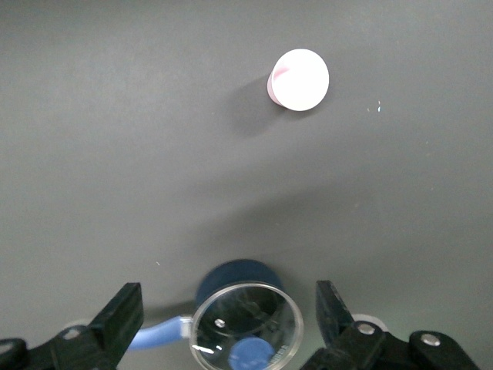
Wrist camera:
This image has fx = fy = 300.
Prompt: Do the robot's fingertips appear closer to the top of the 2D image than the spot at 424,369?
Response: Yes

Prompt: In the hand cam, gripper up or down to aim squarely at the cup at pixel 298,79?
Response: Up

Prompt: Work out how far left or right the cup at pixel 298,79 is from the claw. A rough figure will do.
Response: Right by 7 centimeters

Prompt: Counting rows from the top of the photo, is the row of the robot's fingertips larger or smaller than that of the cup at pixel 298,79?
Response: Larger

